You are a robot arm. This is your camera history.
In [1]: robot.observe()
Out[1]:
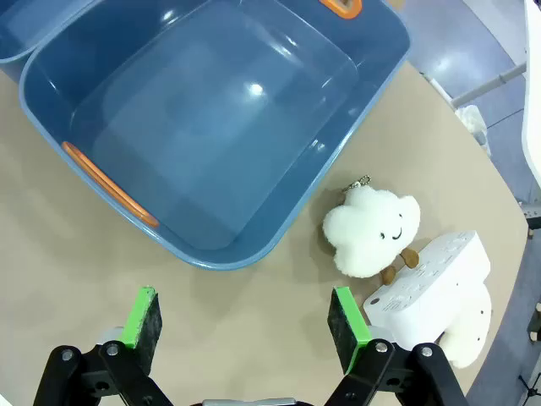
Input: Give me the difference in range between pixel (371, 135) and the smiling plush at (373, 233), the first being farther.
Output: 7.2 centimeters
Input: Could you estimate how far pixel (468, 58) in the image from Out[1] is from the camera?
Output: 148.5 centimeters
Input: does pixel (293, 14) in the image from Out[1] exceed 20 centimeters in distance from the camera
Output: yes
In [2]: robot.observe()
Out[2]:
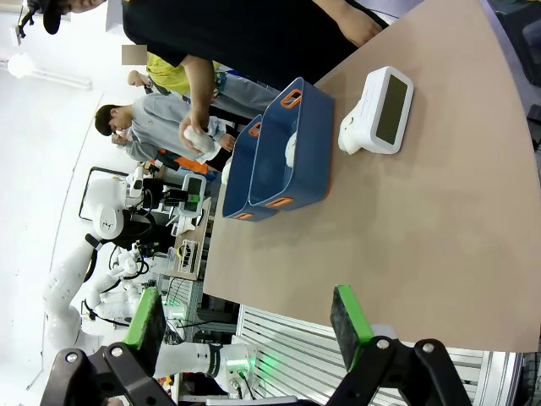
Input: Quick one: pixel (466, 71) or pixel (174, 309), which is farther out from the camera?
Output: pixel (174, 309)
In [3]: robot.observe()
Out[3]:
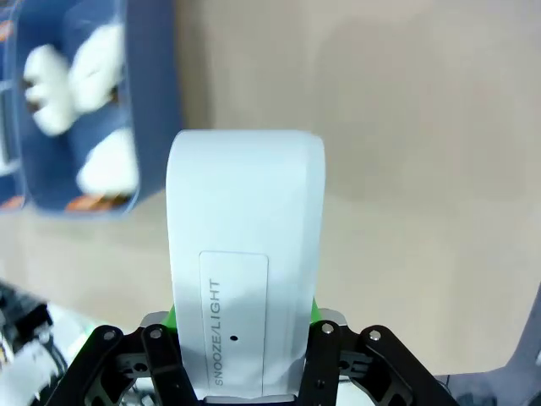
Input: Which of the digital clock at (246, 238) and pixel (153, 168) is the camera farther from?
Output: pixel (153, 168)
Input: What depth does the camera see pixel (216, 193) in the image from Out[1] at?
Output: 25.2 centimeters
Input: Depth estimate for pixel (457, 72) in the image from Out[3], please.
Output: 22.0 centimeters
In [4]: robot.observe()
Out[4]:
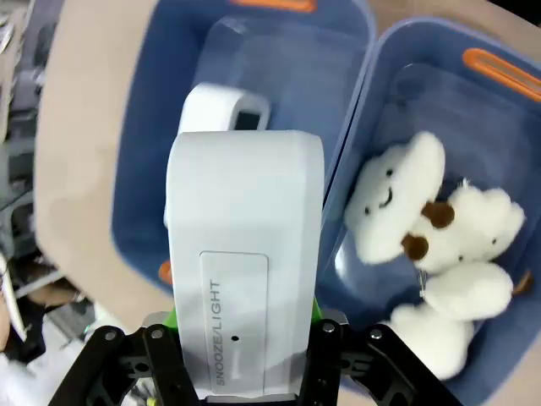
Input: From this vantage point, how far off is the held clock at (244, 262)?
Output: 8.8 centimeters
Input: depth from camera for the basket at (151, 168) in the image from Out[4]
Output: 31.3 centimeters
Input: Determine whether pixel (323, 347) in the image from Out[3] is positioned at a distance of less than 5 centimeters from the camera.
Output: no
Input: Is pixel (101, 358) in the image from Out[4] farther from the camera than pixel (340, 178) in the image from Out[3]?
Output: no
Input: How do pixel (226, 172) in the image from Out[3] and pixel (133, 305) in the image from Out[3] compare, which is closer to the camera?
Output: pixel (226, 172) in the image from Out[3]
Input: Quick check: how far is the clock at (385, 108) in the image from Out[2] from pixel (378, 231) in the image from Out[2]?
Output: 19.3 centimeters
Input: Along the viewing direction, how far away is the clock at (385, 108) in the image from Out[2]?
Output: 43.4 centimeters
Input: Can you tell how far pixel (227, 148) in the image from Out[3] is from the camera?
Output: 8.5 centimeters
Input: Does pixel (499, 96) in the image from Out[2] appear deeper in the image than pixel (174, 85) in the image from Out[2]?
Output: no
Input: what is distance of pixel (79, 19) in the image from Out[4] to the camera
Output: 39.7 centimeters
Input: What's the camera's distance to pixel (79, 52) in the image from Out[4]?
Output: 40.7 centimeters
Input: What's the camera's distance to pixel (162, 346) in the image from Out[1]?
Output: 22.5 centimeters
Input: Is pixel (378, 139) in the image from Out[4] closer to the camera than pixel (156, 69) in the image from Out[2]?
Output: yes
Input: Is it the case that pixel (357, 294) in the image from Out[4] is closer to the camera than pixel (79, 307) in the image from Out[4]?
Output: yes
